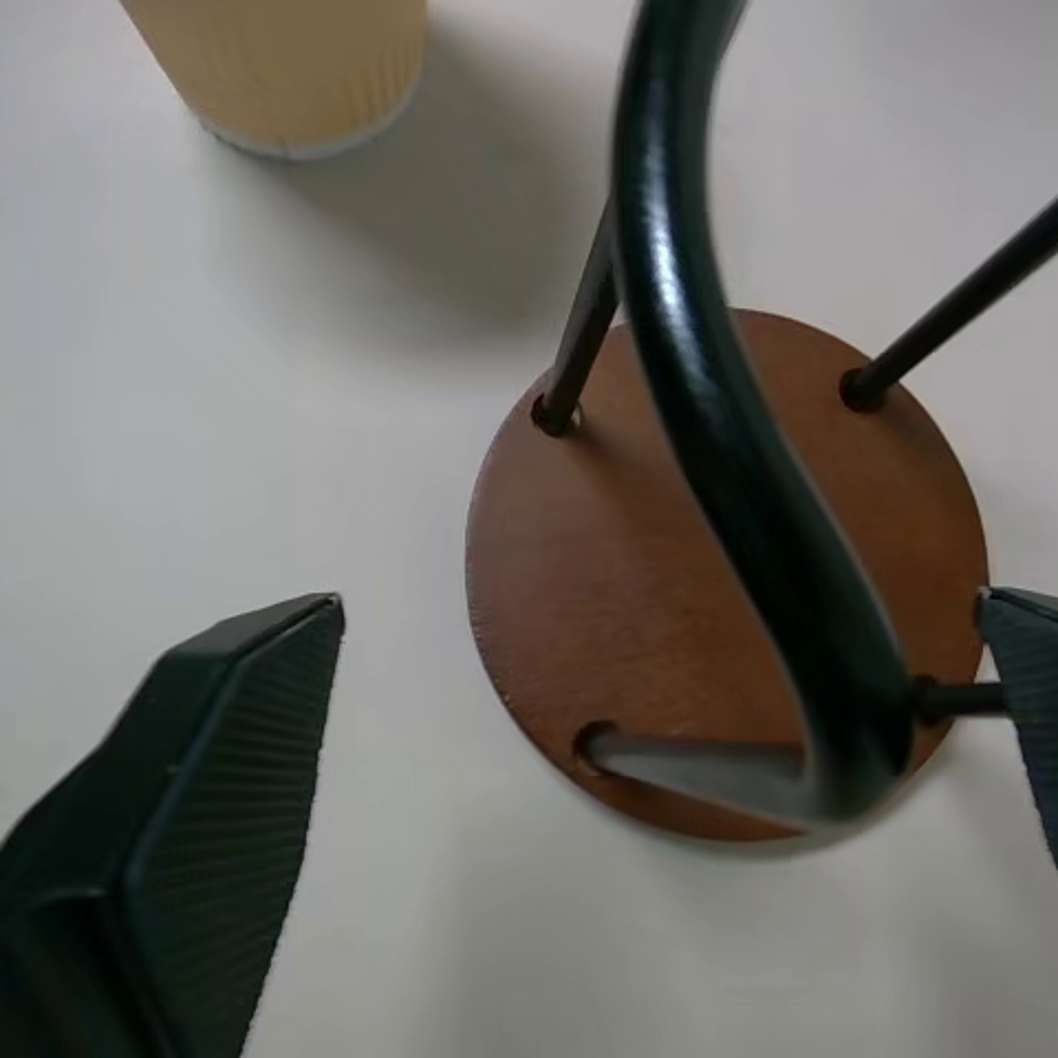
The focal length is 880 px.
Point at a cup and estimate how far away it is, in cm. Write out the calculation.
Position in the image: (287, 78)
Endpoints: (170, 80), (415, 80)
Size in the image = 415 - 170 = 245 px
True size: about 4.9 cm
Distance = focal length * true size / size in the image = 880 * 4.9 / 245 = 17.6 cm
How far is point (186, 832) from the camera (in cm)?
6.1
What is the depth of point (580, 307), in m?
0.14
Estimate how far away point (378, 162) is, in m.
0.18
